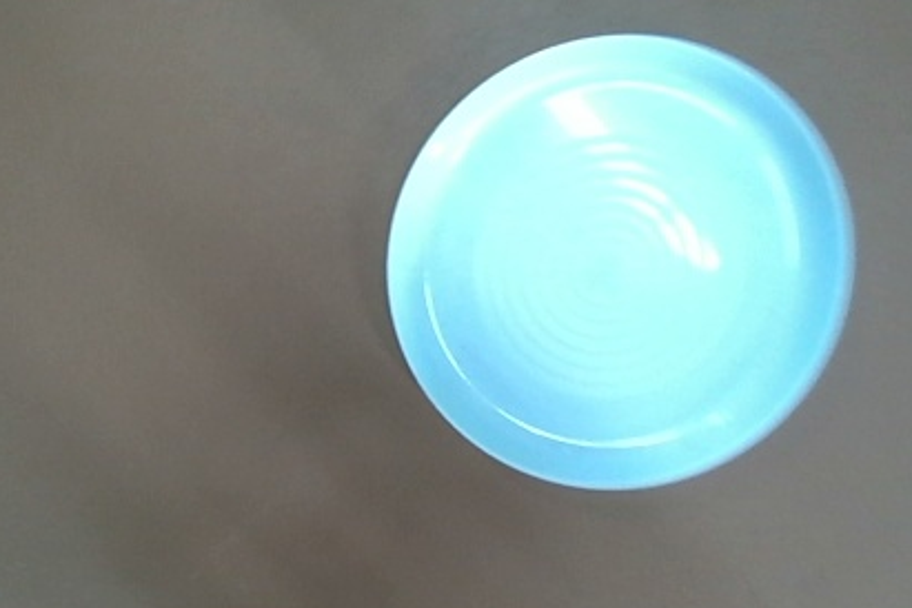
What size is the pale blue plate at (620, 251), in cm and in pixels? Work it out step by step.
True size ≈ 18.7 cm
Edges: (389, 261), (853, 261)
Apparent size = 853 - 389 = 464 px
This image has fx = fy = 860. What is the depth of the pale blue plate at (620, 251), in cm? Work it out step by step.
Distance = focal length * true size / apparent size = 860 * 18.7 / 464 = 34.7 cm
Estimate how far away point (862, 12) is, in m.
0.335
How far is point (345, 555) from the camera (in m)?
0.415
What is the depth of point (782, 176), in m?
0.344
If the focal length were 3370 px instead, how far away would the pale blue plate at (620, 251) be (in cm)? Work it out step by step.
Distance = focal length * true size / apparent size = 3370 * 18.7 / 464 = 135.8 cm
